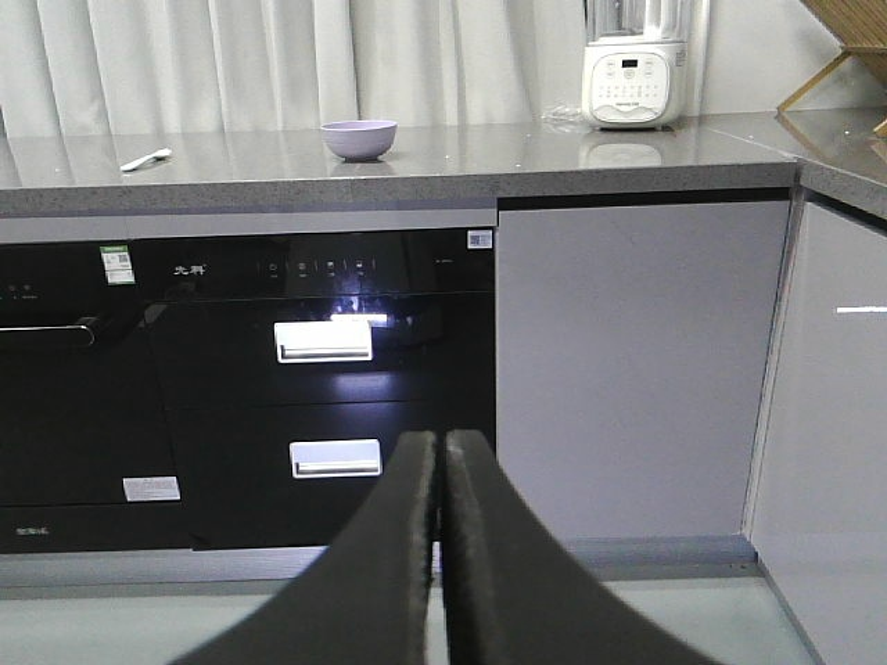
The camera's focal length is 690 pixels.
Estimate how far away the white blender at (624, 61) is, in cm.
133.1
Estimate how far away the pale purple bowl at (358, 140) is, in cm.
122.6
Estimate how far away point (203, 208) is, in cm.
109.5
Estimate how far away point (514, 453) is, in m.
1.276
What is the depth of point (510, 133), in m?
1.474
